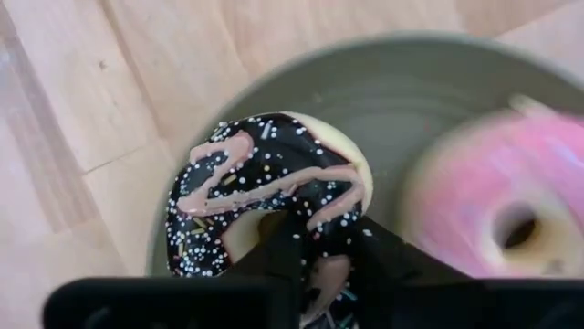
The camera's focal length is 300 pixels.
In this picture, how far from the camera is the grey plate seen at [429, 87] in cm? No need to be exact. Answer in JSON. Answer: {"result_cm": 12}
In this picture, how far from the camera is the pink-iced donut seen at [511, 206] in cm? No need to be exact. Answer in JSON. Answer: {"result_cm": 11}
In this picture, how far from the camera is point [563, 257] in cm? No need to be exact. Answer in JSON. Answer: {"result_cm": 11}
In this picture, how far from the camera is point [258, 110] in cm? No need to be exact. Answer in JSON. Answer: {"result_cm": 13}
